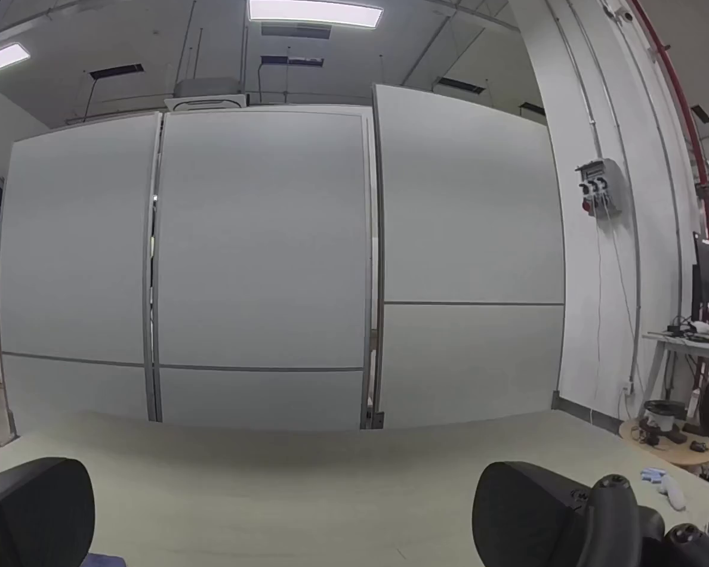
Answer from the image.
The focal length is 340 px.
Question: depth of the surface at (44, 357)
In m, please.
Answer: 1.16 m

Question: depth of the surface at (327, 180)
In m, please.
Answer: 1.51 m

Question: depth of the surface at (519, 270)
In m, please.
Answer: 1.73 m

Question: depth of the surface at (519, 254)
In m, please.
Answer: 1.73 m

